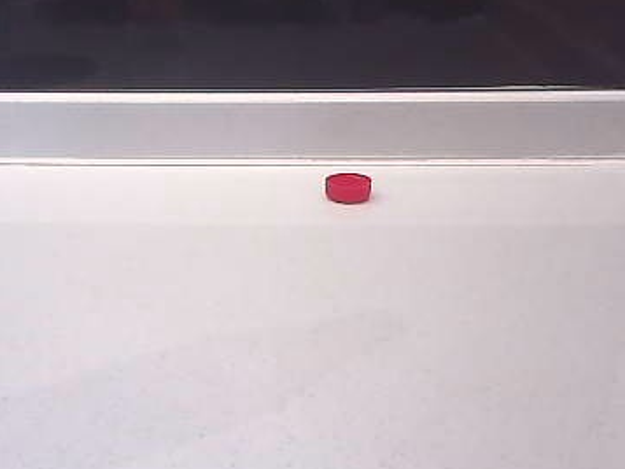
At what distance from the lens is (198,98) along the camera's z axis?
0.629 meters

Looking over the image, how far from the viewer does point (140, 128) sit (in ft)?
2.078

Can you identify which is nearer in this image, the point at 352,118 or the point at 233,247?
the point at 233,247

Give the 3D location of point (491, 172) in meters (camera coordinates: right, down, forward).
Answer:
(0.137, -0.048, 0.638)

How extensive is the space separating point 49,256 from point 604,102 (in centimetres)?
43.7

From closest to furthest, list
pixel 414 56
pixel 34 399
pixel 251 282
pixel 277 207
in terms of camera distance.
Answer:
pixel 34 399, pixel 251 282, pixel 277 207, pixel 414 56

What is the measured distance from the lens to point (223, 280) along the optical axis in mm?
446

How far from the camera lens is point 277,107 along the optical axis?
24.92 inches

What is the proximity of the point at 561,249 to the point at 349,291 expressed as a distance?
0.476 ft

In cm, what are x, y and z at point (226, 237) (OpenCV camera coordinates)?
(-5.4, 0.2, 50.3)

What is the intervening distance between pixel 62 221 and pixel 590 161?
0.417 meters

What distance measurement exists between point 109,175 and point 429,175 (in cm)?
24.8

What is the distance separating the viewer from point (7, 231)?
19.75 inches

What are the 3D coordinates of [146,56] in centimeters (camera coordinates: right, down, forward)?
(-13.3, -14.3, 63.3)

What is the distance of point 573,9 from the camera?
0.636m

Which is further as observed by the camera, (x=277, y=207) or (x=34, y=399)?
(x=277, y=207)

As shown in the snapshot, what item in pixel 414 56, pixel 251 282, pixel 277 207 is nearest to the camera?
pixel 251 282

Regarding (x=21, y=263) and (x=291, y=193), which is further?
(x=291, y=193)

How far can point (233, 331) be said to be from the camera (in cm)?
39.1

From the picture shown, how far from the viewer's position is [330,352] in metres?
0.377

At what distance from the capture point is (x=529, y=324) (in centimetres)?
41.0

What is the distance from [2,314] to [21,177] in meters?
0.232

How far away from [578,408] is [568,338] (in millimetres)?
60
